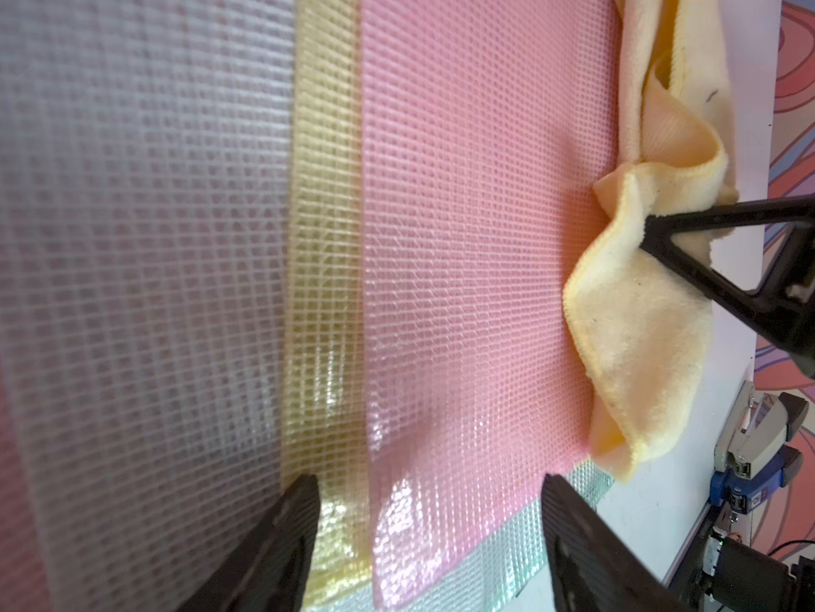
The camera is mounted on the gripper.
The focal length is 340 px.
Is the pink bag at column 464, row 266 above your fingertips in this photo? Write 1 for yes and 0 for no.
1

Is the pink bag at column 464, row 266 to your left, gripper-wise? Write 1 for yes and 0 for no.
0

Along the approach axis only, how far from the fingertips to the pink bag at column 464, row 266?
47 millimetres

